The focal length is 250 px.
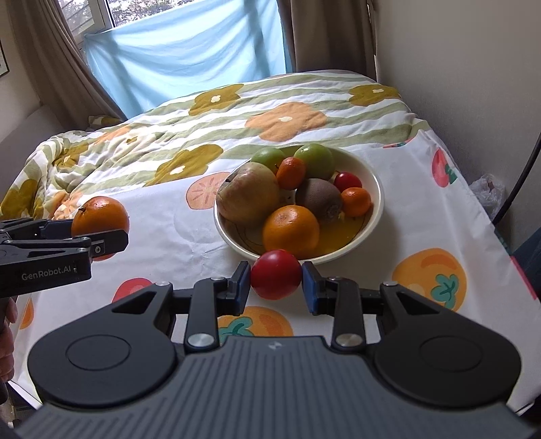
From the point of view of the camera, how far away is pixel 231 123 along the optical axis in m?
0.922

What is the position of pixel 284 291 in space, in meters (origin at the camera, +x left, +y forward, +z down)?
(-0.006, 0.133, 0.046)

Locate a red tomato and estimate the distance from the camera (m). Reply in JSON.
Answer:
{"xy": [276, 279], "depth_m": 0.132}

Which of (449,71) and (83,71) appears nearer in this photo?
(449,71)

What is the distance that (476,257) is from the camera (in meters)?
0.191

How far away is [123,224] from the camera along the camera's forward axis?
19.0 cm

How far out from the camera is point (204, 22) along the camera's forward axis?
1180 mm

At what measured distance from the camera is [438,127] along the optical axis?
2.791 ft

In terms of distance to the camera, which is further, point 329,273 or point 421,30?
point 421,30

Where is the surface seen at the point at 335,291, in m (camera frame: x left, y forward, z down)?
(-0.026, 0.098, 0.035)

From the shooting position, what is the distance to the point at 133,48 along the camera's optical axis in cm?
119.7

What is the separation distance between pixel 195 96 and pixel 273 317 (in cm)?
126.4

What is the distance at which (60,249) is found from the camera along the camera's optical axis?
0.360 feet

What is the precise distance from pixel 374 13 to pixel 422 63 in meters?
0.485

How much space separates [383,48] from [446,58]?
1.726ft

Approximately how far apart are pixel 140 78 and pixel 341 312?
1806 mm

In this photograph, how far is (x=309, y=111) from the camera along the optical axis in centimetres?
88.4

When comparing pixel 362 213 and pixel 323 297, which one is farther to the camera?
pixel 362 213

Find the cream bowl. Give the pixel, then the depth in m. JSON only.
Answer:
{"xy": [374, 216], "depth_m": 0.249}
